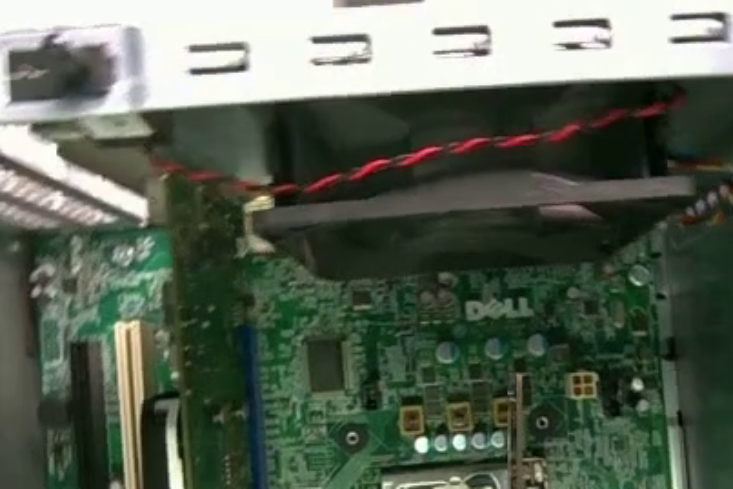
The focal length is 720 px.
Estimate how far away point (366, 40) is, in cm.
13.0
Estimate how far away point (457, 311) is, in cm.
28.6
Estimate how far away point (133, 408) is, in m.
0.270
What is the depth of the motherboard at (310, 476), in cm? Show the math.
Physical span: about 24.3 cm
Opposite edges: (49, 483), (668, 467)
Apparent span = sqrt((668 - 49)^2 + (483 - 467)^2) = 619 px
Distance = focal length * physical span / apparent span = 720 * 24.3 / 619 = 28.3 cm
